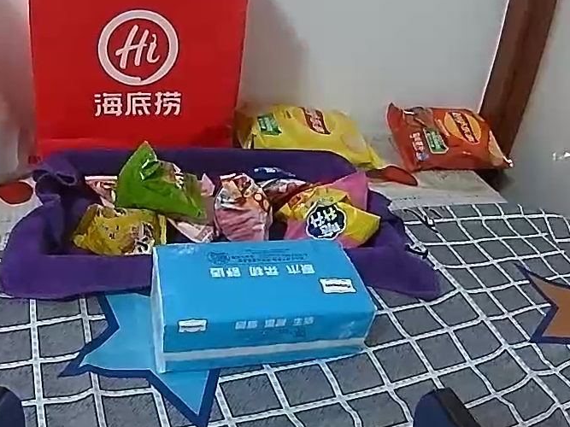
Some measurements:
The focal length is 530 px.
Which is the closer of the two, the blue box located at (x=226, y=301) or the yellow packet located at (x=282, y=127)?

The blue box is closer.

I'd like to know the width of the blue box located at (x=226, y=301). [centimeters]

Just about 9.1 cm.

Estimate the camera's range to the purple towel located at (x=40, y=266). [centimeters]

I'd estimate 40.6 cm.

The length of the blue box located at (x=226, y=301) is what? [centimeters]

I'd say 15.8 cm.

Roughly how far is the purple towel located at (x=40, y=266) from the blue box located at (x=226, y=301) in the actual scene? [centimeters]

Best guess: 15.7 cm.

